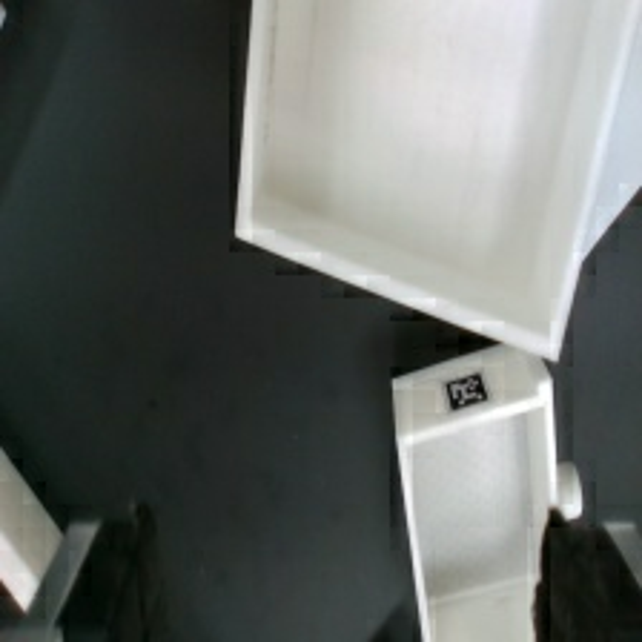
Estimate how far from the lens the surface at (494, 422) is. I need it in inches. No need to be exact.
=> 12 in
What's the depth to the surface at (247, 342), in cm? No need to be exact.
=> 30 cm
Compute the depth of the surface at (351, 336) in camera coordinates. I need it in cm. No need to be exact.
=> 29 cm
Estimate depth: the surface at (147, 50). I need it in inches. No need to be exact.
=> 11 in
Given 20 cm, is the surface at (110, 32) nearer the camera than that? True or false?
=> False
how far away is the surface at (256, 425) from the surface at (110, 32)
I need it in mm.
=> 164 mm
